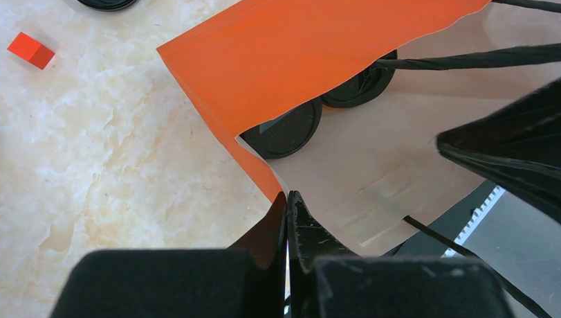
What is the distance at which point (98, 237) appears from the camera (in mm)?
350

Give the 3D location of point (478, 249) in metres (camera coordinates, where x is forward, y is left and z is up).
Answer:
(0.413, -0.281, -0.129)

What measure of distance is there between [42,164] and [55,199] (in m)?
0.043

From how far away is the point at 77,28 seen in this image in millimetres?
367

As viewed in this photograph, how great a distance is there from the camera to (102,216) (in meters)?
0.352

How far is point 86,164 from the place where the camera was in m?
0.355

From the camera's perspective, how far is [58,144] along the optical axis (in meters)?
0.352

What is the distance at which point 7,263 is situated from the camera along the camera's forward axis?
0.335 m

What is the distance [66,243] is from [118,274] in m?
0.395

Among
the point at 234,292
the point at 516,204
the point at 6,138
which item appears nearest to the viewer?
the point at 234,292

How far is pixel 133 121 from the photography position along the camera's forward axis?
367 millimetres

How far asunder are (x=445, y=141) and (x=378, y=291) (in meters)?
0.172

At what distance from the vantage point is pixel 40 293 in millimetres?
337

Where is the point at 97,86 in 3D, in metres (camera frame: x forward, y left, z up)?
(0.364, 0.221, 0.088)

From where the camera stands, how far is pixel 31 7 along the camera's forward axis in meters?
0.361

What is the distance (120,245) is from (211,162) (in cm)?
14.3

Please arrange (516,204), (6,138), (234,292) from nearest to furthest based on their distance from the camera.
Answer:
(234,292)
(6,138)
(516,204)

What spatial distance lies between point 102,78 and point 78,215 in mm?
164

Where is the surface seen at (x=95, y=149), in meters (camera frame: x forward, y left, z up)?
(0.358, 0.220, 0.011)

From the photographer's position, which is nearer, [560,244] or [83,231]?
[83,231]

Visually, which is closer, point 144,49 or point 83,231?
point 83,231

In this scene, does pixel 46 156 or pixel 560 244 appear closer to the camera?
pixel 46 156

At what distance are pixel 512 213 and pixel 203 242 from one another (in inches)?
17.25
